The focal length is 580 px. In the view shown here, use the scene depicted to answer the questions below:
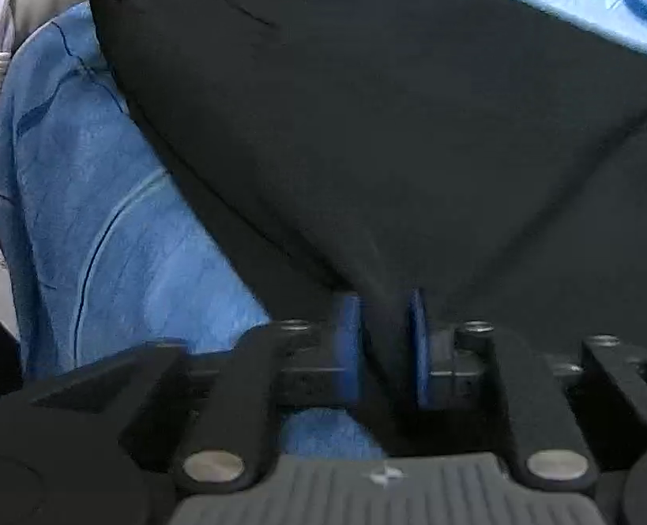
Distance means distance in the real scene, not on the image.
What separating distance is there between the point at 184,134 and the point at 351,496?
0.191 meters

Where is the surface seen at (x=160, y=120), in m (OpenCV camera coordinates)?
(-0.069, -0.057, 0.234)

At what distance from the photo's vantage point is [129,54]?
247mm

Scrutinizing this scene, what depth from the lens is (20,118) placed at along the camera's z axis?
0.266m

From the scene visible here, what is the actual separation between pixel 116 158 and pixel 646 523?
23.1 cm

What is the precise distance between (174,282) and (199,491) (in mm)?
147

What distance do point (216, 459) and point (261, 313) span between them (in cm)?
11.5

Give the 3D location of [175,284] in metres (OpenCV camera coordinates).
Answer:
(-0.051, 0.009, 0.200)

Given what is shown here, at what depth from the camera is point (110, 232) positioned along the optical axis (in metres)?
0.220

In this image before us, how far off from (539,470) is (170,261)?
16.7cm

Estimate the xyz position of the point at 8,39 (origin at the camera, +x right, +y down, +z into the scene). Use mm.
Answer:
(-216, -137, 333)

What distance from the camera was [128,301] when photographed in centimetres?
20.9

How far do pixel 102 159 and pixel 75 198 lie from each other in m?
0.020

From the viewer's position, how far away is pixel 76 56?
0.277 m

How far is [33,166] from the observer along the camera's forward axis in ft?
0.836

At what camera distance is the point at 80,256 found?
22.6cm

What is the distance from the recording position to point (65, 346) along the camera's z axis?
0.759 ft

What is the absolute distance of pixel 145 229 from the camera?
0.214 meters
